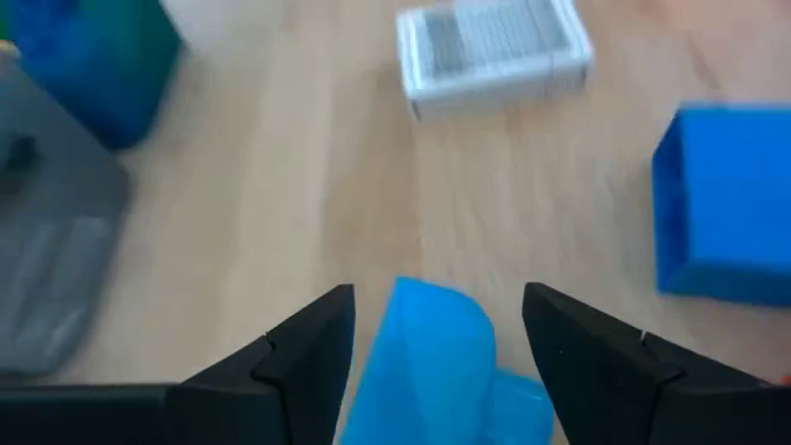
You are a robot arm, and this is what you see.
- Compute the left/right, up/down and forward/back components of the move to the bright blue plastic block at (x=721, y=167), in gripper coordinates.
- Right by 9.7 centimeters, up by 2.9 centimeters, forward by 3.4 centimeters
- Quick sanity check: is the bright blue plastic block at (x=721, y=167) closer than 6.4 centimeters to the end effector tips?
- Nope
